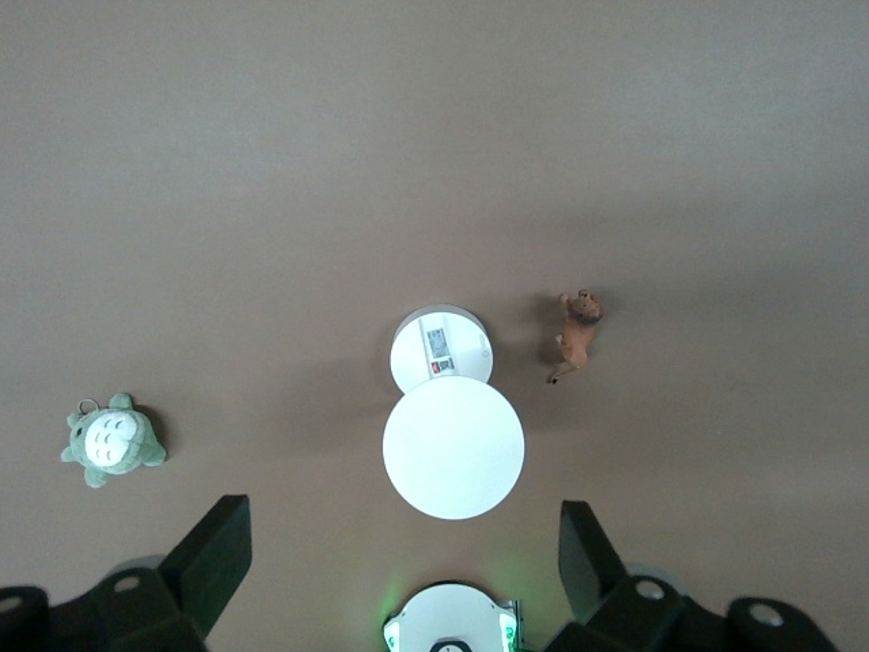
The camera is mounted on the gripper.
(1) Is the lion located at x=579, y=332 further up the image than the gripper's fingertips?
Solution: Yes.
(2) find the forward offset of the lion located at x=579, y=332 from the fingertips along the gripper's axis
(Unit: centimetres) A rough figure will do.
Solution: 41 centimetres.
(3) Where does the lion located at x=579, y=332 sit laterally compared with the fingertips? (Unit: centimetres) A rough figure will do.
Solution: Right by 16 centimetres.
